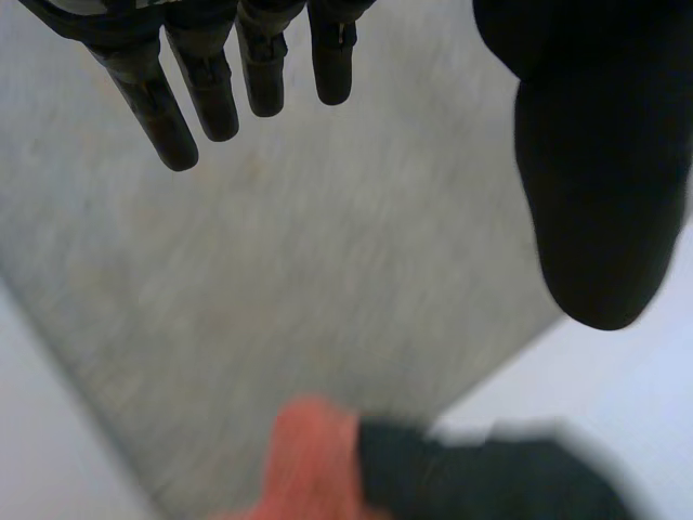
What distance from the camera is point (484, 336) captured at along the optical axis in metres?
0.587

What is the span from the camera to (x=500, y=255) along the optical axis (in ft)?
1.979

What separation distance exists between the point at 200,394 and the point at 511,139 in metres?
0.553

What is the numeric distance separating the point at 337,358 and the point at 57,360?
13.00 inches

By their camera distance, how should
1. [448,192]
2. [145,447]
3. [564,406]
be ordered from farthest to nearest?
[448,192] > [145,447] > [564,406]

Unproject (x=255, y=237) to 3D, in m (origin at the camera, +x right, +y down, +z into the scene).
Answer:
(-0.118, -0.033, 0.545)

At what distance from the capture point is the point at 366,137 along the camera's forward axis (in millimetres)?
584

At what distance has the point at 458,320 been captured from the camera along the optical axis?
583 millimetres

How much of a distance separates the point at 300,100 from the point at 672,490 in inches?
21.50

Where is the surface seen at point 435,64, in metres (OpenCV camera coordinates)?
(0.128, -0.289, 0.614)

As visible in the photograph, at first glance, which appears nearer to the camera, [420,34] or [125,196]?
[125,196]

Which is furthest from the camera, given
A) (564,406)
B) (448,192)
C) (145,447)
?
(448,192)

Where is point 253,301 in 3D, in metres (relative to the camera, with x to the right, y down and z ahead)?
(-0.118, 0.048, 0.537)

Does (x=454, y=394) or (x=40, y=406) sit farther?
(x=454, y=394)

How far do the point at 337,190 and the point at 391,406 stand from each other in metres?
0.295

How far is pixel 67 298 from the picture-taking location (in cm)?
50.0

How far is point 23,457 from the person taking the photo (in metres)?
0.411

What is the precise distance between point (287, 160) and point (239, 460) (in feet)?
1.258

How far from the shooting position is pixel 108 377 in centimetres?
50.0

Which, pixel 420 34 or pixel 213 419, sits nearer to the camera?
pixel 213 419

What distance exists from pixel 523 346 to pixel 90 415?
1.835 feet

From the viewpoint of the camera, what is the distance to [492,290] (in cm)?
59.6

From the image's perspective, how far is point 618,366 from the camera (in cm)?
41.6
